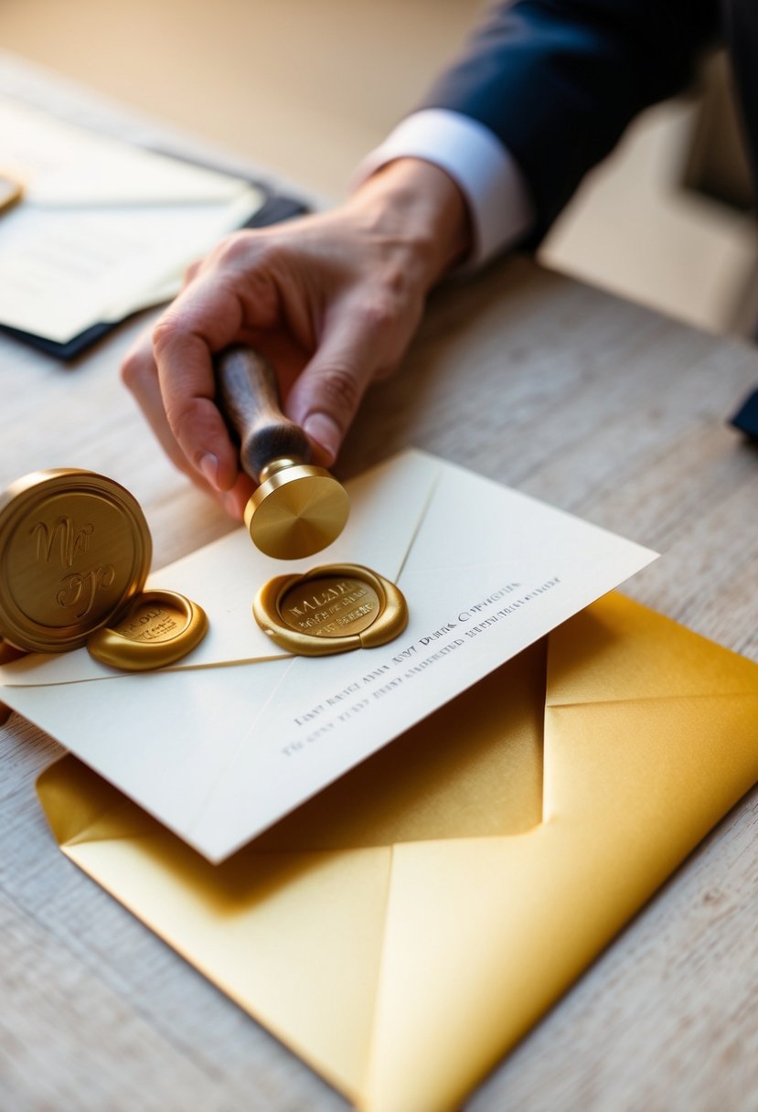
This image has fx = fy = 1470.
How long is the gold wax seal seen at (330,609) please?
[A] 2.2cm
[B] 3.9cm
B
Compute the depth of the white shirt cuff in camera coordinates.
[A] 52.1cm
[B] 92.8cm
A
